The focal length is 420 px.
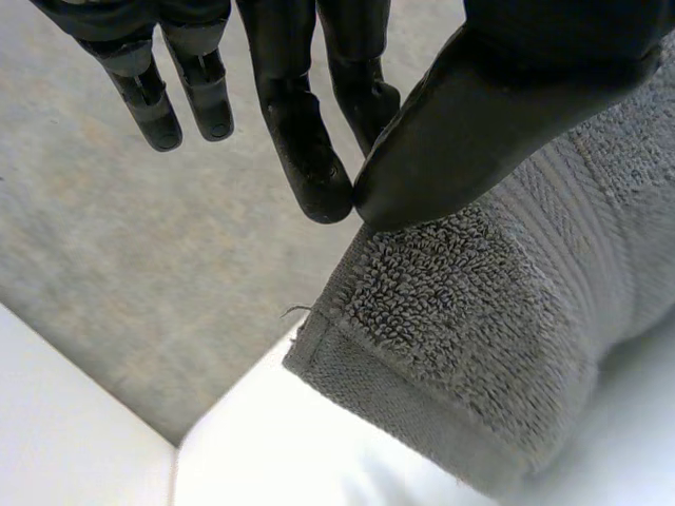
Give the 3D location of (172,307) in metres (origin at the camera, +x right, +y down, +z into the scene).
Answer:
(-0.271, 0.083, 0.673)

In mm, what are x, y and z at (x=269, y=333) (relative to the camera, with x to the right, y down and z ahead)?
(-121, 135, 726)

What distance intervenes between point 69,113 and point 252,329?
1.428ft

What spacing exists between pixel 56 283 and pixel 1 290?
0.070 m

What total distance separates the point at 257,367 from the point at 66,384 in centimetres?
27.3

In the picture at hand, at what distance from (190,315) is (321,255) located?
244mm

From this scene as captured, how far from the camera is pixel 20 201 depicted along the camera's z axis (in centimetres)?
59.8

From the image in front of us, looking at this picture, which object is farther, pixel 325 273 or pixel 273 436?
pixel 325 273

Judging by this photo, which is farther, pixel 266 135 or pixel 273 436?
pixel 266 135

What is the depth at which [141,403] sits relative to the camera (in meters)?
0.669

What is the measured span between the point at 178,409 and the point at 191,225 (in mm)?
309

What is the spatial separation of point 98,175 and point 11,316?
239mm

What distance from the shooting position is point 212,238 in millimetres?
684

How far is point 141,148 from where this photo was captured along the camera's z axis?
2.103ft

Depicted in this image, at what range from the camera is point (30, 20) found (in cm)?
59.1

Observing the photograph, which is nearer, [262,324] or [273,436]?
[273,436]

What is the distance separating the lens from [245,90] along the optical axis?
2.238 feet

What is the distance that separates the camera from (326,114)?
2.392 ft

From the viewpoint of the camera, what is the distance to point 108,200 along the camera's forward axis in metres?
0.632

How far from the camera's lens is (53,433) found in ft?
1.553

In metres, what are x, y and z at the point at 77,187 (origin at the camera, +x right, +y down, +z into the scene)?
(-0.393, -0.105, 0.618)
